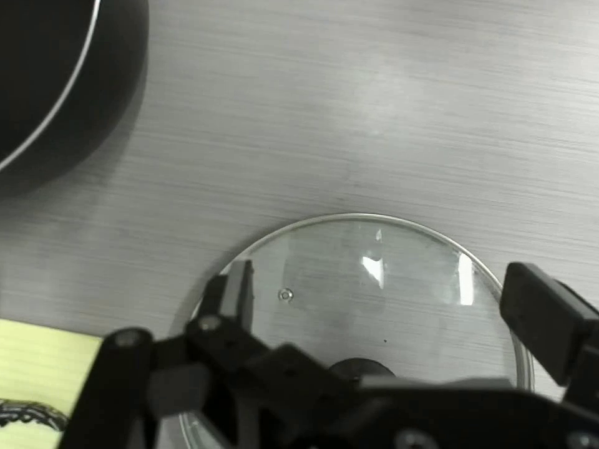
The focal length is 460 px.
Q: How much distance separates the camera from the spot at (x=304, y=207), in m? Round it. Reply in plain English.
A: The camera sees the spot at (x=304, y=207) at a depth of 0.32 meters.
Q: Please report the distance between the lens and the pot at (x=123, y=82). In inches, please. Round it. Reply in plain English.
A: The range from the camera to the pot at (x=123, y=82) is 10 inches.
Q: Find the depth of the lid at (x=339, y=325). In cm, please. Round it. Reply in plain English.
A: The lid at (x=339, y=325) has a depth from the camera of 33 centimeters.
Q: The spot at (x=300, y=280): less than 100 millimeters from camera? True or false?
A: False.
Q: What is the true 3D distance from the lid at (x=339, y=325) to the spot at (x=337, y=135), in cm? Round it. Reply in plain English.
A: The straight-line distance between the lid at (x=339, y=325) and the spot at (x=337, y=135) is 13 centimeters.
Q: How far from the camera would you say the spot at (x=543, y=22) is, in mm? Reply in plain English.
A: The estimated depth of the spot at (x=543, y=22) from the camera is 311 millimeters.
